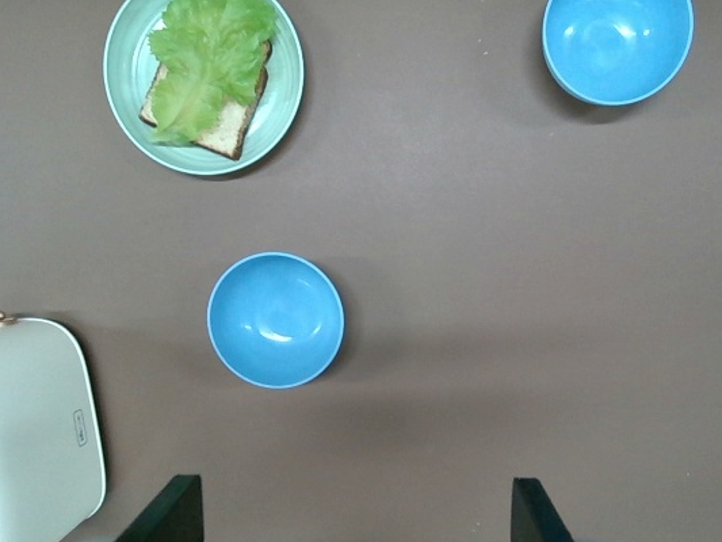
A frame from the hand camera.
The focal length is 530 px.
[request] Which is nearer in depth, the surface at (42,239) or the surface at (44,489)?
[a] the surface at (42,239)
[b] the surface at (44,489)
[reply] [b]
[request] depth from camera for the green plate near (125,81)
[a] 348mm
[b] 218mm
[c] 554mm
[d] 137mm
[reply] [c]
[request] I'd like to know the distance between the green plate near (125,81) and the surface at (42,431).
[a] 634mm
[b] 354mm
[reply] [b]
[request] Ranking the surface at (362,470) and the white toaster near (16,434) by distance from the camera, which comes out farther?
[a] the surface at (362,470)
[b] the white toaster near (16,434)
[reply] [a]
[request] I'm checking: the surface at (534,0) further than 700mm from the camera?
[a] Yes
[b] No
[reply] [b]
[request] Depth estimate for the surface at (497,427), please.
[a] 554mm
[b] 786mm
[reply] [a]
